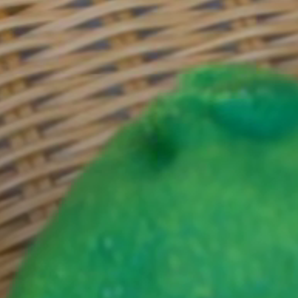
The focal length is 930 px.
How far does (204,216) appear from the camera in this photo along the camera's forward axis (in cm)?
7.3

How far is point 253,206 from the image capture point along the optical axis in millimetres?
73

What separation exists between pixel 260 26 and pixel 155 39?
0.89 inches

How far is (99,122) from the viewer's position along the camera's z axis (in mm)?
191

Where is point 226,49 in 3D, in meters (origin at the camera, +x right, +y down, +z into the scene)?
(0.016, -0.021, 0.197)

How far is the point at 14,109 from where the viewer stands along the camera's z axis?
191mm

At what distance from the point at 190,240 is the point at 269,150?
0.035ft

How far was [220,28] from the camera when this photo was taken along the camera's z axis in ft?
0.648

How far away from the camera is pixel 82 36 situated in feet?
0.639

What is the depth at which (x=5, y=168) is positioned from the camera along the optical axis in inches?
7.44

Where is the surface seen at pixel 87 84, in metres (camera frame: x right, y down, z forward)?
(-0.012, -0.013, 0.193)

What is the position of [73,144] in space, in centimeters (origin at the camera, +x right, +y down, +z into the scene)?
(-1.5, -0.1, 19.0)

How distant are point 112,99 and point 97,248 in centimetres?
11.9

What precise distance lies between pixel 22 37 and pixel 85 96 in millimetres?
17

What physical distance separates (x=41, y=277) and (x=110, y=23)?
12.4 centimetres

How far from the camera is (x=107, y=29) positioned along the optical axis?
0.195 meters

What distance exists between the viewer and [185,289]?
2.79 inches
